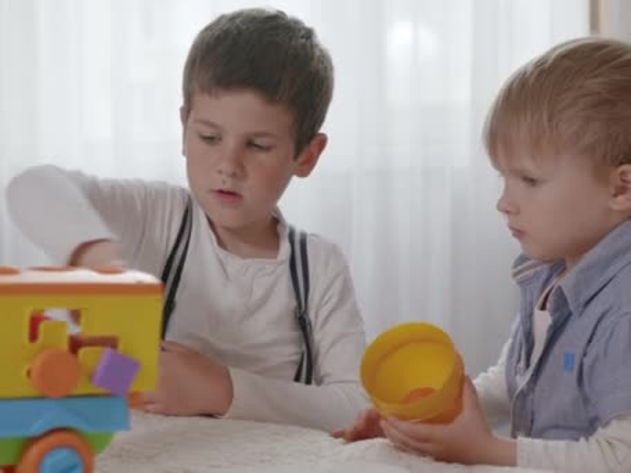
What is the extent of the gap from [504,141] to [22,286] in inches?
27.2

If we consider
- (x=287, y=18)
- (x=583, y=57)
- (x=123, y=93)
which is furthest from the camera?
(x=123, y=93)

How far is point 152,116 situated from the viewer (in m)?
2.16

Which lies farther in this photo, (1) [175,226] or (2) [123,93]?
(2) [123,93]

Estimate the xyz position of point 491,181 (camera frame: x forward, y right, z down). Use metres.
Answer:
(2.37, 0.39, -0.12)

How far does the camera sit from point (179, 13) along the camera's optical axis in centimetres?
216

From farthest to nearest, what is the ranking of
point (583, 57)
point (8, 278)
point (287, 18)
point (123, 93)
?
point (123, 93) → point (287, 18) → point (583, 57) → point (8, 278)

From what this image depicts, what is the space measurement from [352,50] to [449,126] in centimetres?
27

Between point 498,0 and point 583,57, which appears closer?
point 583,57

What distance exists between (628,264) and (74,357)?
0.68 metres

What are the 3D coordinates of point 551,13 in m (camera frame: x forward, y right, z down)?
(2.39, 0.52, -0.49)

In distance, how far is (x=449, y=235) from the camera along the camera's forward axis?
235 cm

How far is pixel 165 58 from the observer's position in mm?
2147

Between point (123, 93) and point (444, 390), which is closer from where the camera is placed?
point (444, 390)

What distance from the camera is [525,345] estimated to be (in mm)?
1344

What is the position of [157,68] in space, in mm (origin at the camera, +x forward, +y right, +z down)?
(2149, -316, -335)

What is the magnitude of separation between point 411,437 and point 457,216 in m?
1.37

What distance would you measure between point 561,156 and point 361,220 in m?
1.07

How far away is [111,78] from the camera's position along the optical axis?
7.02 ft

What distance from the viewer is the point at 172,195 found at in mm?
1490

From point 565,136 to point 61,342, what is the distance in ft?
2.22

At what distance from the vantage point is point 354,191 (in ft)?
7.49

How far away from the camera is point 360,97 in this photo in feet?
7.43
